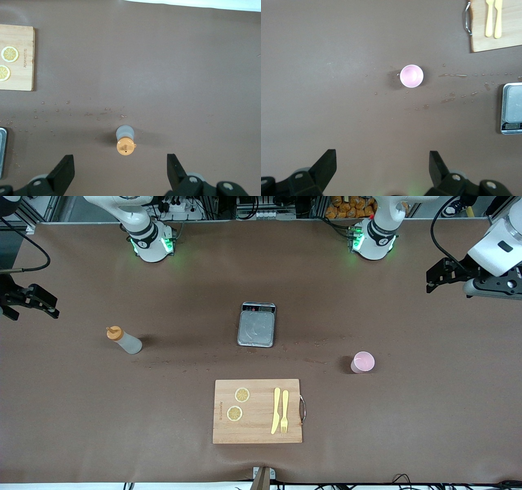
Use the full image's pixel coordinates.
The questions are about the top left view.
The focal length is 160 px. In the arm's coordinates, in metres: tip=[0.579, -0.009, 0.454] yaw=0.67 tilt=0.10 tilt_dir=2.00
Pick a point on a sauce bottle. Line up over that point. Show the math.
Sauce bottle: at (125, 143)
Spot straight below the gripper: (125, 111)
Error right in the picture: about 0.002 m
Error up in the picture: about -0.078 m
Picture right, in the arm's axes = (cos(yaw), sin(yaw)) = (cos(0.67), sin(0.67)) = (0.784, 0.621)
Picture up, in the arm's axes = (-sin(yaw), cos(yaw)) = (-0.621, 0.784)
Move = error right * picture right + error up * picture up = 0.002 * (0.784, 0.621) + (-0.078) * (-0.621, 0.784) = (0.050, -0.060) m
Goal = tip + move = (0.579, -0.009) + (0.050, -0.060) = (0.629, -0.069) m
Length of the move = sqrt(0.050^2 + (-0.060)^2) = 0.078 m
Lined up before moving (within 0.02 m)? 0.078 >= 0.02, so no
